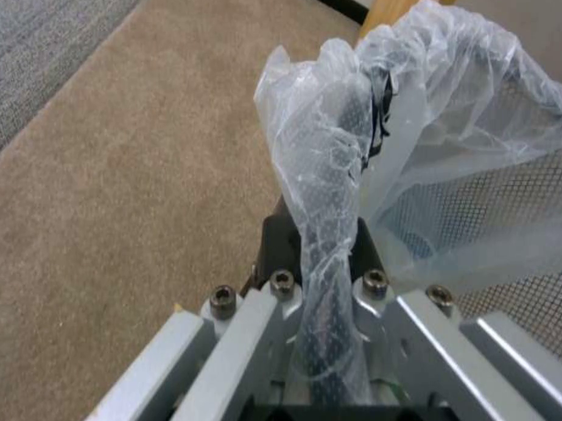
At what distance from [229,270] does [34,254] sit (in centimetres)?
23.5

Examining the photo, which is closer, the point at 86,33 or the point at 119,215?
the point at 119,215

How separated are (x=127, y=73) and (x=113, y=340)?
1.262 ft

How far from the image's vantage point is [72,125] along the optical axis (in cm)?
45.4

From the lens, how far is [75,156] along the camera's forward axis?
43.1 centimetres

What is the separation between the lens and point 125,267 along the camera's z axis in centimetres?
37.7

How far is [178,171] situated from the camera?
479mm

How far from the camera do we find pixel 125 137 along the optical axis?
1.563ft

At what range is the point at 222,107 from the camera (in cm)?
59.3

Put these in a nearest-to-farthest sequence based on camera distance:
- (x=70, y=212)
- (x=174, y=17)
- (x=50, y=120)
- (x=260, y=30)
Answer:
1. (x=70, y=212)
2. (x=50, y=120)
3. (x=174, y=17)
4. (x=260, y=30)

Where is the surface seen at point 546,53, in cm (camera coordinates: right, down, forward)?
(97.4, -43.2, 107.2)

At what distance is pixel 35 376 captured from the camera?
0.966 ft

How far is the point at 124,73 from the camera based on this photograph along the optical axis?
0.547 m

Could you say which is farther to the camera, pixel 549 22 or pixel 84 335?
pixel 549 22

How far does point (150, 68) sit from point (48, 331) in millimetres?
406

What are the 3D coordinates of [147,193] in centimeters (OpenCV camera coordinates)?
(-19.9, -1.9, 44.0)

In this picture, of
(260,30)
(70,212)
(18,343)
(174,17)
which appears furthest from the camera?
(260,30)

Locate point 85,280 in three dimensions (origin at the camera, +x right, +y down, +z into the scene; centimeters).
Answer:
(-23.6, 6.4, 35.3)

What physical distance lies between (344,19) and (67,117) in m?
0.920

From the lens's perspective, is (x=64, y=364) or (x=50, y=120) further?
(x=50, y=120)

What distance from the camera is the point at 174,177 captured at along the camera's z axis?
470 millimetres

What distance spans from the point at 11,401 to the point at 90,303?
91mm

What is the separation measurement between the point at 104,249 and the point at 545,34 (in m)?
1.439
